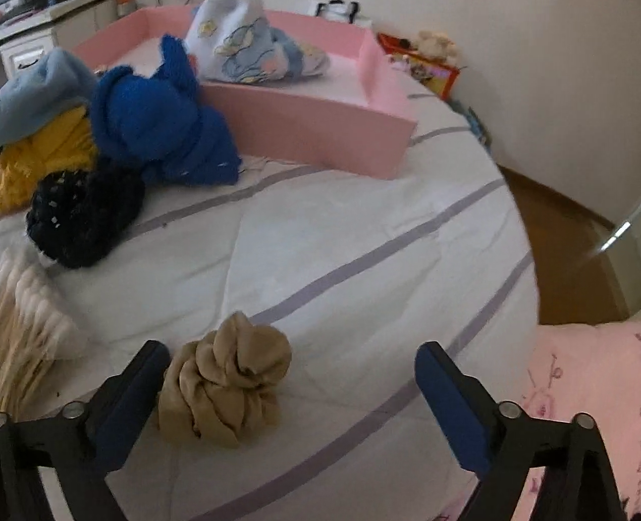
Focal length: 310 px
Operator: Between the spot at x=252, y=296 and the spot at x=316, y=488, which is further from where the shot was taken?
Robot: The spot at x=252, y=296 sits farther back.
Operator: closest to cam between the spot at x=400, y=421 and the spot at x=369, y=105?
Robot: Closer: the spot at x=400, y=421
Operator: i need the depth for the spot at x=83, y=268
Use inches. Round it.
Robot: It's 5 inches away.
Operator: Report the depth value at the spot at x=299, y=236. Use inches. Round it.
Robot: Its depth is about 6 inches.
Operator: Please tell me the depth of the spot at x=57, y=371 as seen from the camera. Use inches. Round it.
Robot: The camera is 4 inches from the spot at x=57, y=371.
